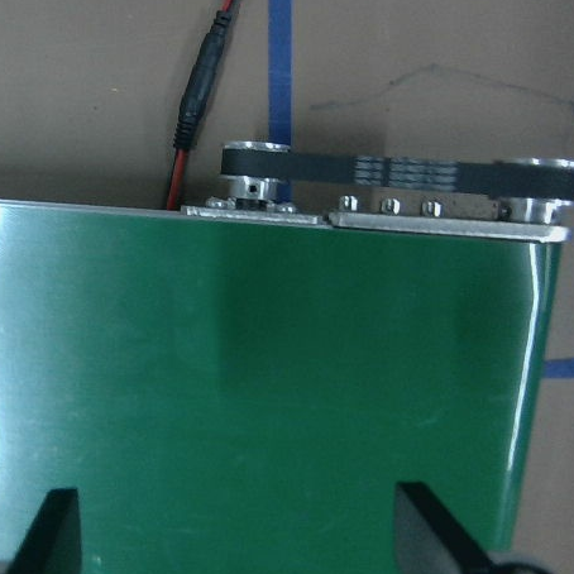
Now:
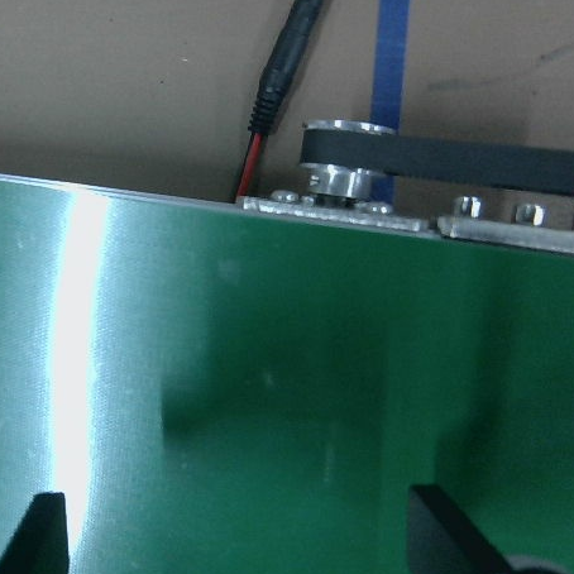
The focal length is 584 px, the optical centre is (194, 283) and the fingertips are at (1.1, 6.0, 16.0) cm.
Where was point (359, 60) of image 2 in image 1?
[256, 87]
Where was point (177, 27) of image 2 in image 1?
[106, 62]
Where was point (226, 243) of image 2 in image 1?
[176, 245]
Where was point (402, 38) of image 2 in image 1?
[288, 70]
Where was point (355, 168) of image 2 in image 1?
[264, 178]
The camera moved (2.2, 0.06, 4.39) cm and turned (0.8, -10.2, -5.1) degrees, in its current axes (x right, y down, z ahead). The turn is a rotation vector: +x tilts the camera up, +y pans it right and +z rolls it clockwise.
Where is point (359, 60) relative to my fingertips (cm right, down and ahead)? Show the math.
Match in image 1: (256, 87)
Lens distortion: small
With the camera's turn undone = (256, 87) rotated by (-0.8, 10.2, 5.1) degrees = (381, 100)
Disparity in y = 100 − 60 = 40 px
Pixels from centre = 100 − 283 = -183 px
Depth = (focal length × move down − pixels from centre × move ahead) ÷ disparity = (584 × 0.06 − (-183) × 4.39) ÷ 40 = (35.04 − (-803.37)) ÷ 40 = 838.41 ÷ 40 = 21.0 cm
Right of the camera = (x − centre x) × depth ÷ focal length = (359 − 194) × 21.0 ÷ 584 = 5.9 cm
Down from the camera = (y − centre y) × depth ÷ focal length = (60 − 283) × 21.0 ÷ 584 = -8.0 cm
Offset = (right, down, depth) − fingertips = (5.9, -8.0, 21.0) − (1.1, 6.0, 16.0) = (4.8, -14.0, 5.0) cm
Is that point where the fingertips would close? no
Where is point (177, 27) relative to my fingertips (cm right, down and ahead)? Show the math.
Match in image 1: (106, 62)
Lens distortion: small
With the camera's turn undone = (106, 62) rotated by (-0.8, 10.2, 5.1) degrees = (230, 71)
Disparity in x = 230 − 177 = 53 px
Pixels from centre = 230 − 194 = 36 px
Depth = (focal length × move right − pixels from centre × move ahead) ÷ disparity = (584 × 2.2 − 36 × 4.39) ÷ 53 = (1284.8 − 158.04) ÷ 53 = 1126.76 ÷ 53 = 21.3 cm
Right of the camera = (x − centre x) × depth ÷ focal length = (177 − 194) × 21.3 ÷ 584 = -0.6 cm
Down from the camera = (y − centre y) × depth ÷ focal length = (27 − 283) × 21.3 ÷ 584 = -9.3 cm
Offset = (right, down, depth) − fingertips = (-0.6, -9.3, 21.3) − (1.1, 6.0, 16.0) = (-1.7, -15.3, 5.3) cm
Is that point where the fingertips would close? no
